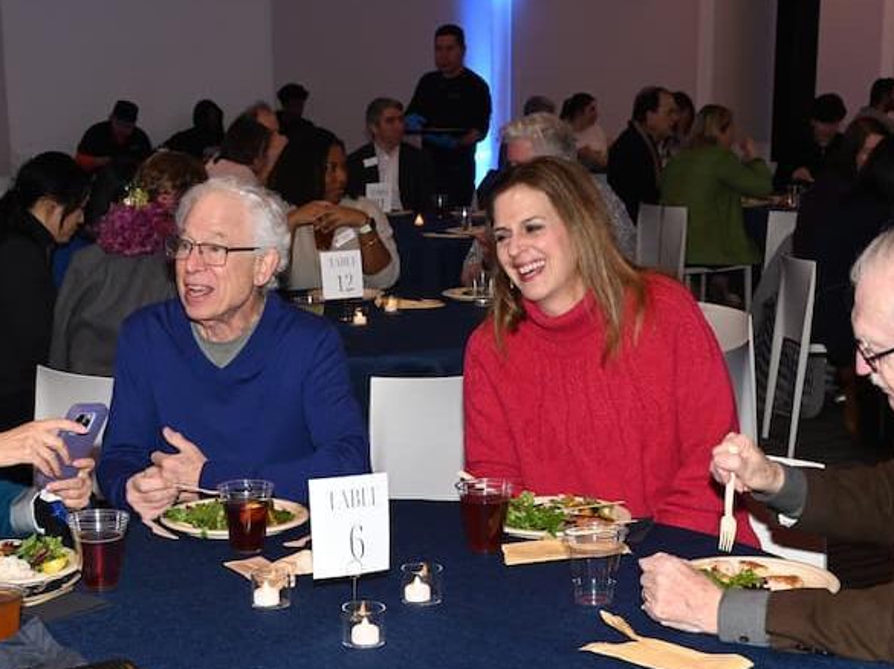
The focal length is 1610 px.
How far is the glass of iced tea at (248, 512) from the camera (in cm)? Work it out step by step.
Edge pixels: (245, 479), (245, 555)
True size ~ 12.7 cm
Size in pixels = 555 - 479 = 76 px
Depth = focal length * true size / size in pixels = 1610 * 12.7 / 76 = 269.0 cm
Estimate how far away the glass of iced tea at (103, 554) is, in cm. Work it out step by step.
Edge pixels: (98, 508), (98, 592)
True size ~ 13.2 cm
Size in pixels = 592 - 508 = 84 px
Depth = focal length * true size / size in pixels = 1610 * 13.2 / 84 = 253.0 cm
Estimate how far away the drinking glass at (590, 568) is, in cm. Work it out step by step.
Edge pixels: (594, 518), (594, 607)
True size ~ 13.5 cm
Size in pixels = 607 - 518 = 89 px
Depth = focal length * true size / size in pixels = 1610 * 13.5 / 89 = 244.2 cm
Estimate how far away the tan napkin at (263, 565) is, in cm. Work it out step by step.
Edge pixels: (225, 567), (312, 553)
True size ~ 14.5 cm
Size in pixels = sqrt((312 - 225)**2 + (567 - 553)**2) = 88 px
Depth = focal length * true size / size in pixels = 1610 * 14.5 / 88 = 265.3 cm
